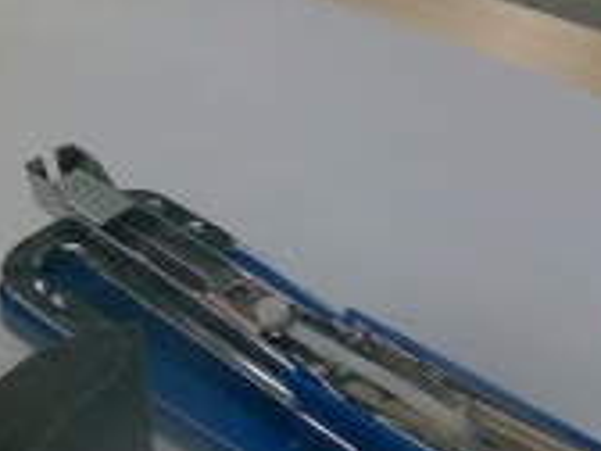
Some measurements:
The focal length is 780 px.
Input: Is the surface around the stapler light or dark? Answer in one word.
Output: Light
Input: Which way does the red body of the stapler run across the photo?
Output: The stapler's body is blue rather than red, and it runs diagonally from the left down to the lower right.
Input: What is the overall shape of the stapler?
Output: It is long and narrow.
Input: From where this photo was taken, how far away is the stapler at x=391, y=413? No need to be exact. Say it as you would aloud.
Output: sixteen centimetres
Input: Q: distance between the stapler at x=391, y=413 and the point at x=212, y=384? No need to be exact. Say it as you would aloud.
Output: five centimetres
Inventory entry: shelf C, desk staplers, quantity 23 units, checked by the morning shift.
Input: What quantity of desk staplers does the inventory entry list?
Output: The entry lists 23 units.
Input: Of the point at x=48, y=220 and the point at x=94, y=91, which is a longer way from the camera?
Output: the point at x=94, y=91
